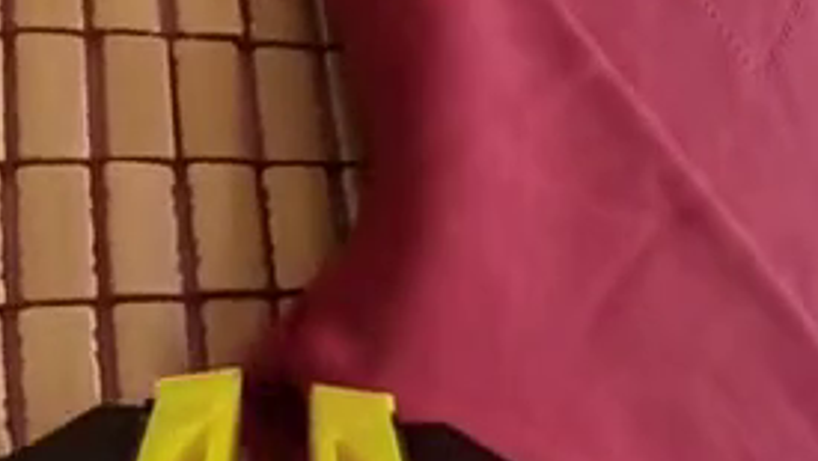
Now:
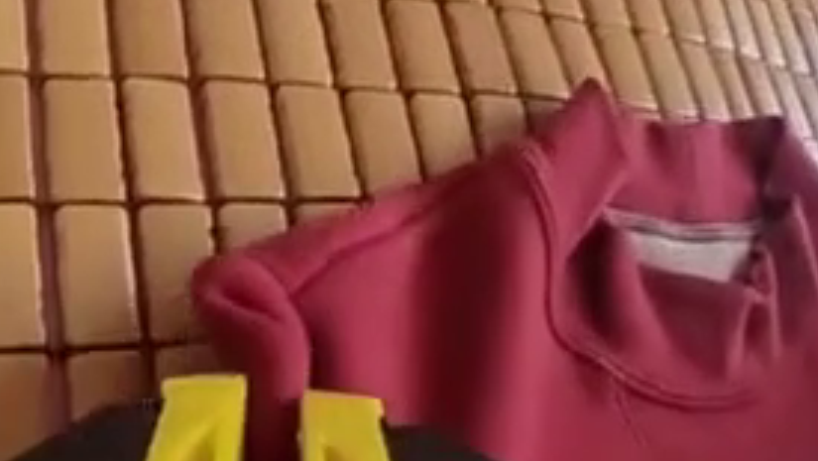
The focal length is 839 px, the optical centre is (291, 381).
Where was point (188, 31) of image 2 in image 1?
out of view
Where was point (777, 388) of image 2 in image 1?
out of view
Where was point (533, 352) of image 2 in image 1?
out of view
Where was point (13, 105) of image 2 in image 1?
out of view
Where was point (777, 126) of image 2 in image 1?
out of view
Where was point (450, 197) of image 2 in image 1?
out of view
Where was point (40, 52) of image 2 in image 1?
out of view
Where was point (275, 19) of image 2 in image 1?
out of view
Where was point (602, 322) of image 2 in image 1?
out of view
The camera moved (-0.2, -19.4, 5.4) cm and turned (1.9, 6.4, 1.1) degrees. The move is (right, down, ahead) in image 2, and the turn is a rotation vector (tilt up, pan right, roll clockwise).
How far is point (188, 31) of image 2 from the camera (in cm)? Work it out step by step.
Match in image 1: out of view, so can't triangulate
Estimated depth ~ 23.4 cm
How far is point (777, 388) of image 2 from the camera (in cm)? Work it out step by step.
Match in image 1: out of view, so can't triangulate
Estimated depth ~ 29.3 cm
